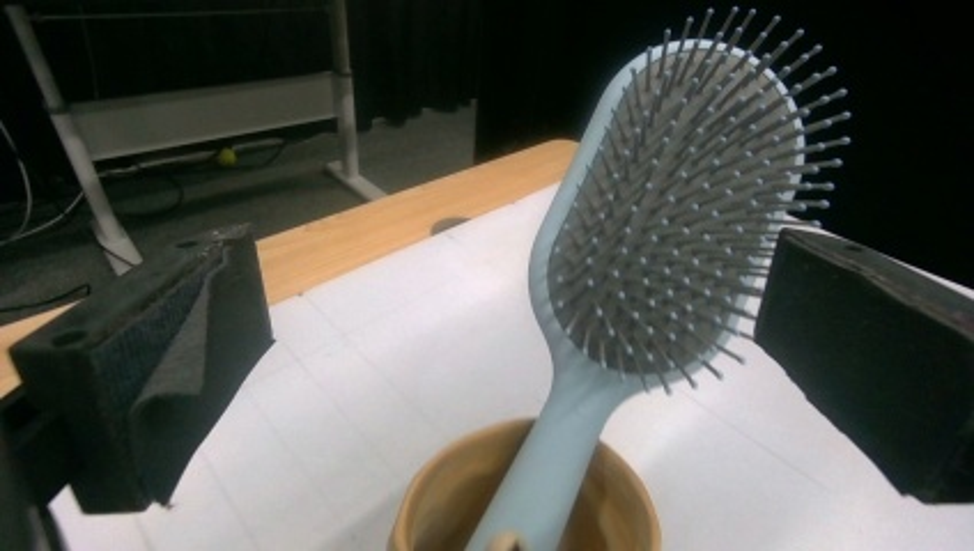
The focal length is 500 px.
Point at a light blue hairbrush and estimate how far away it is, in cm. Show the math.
Pixel: (694, 161)
Edge pixels: (537, 244), (732, 336)
Apparent size = √((732 − 537)² + (336 − 244)²) = 216 px
Physical size ≈ 6.3 cm
Distance from the camera = focal length × physical size ÷ apparent size = 500 × 6.3 ÷ 216 = 14.6 cm
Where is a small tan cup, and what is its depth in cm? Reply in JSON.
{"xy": [614, 522], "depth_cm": 15.5}
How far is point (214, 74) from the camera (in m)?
1.481
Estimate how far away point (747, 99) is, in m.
0.141
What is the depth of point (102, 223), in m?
1.334
